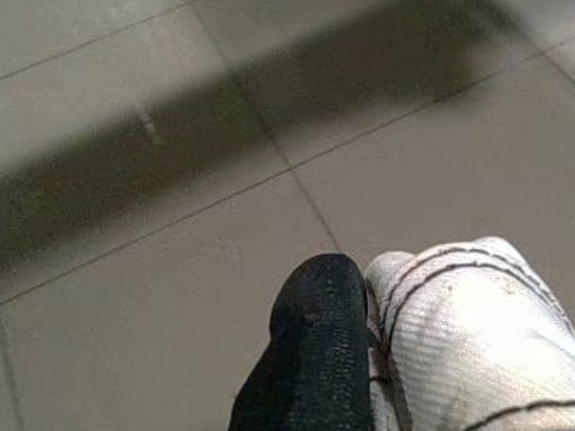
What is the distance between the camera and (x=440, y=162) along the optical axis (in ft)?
3.069

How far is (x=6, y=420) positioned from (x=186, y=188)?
44.4 centimetres

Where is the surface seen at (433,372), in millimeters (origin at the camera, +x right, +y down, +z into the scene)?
(17, 19, 65)

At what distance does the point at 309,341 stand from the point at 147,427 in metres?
0.821

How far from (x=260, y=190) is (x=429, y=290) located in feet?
2.933

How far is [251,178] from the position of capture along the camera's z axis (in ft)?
3.223

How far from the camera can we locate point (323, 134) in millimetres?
1006

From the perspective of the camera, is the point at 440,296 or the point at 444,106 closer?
the point at 440,296

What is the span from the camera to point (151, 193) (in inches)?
39.11

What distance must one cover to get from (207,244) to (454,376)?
2.890ft

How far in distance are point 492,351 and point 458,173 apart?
2.952 ft

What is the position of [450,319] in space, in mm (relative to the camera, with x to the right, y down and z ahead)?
(20, 13, 69)

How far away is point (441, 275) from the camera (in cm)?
7.9

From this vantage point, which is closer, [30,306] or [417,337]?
[417,337]

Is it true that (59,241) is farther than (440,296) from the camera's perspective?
Yes

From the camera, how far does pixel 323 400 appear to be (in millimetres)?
57

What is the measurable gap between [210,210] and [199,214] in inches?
0.77

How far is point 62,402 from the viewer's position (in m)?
0.849

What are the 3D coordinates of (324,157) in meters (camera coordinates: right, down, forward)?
(0.065, -0.099, 0.981)

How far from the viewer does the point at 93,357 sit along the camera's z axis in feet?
2.860

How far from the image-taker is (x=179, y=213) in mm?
966
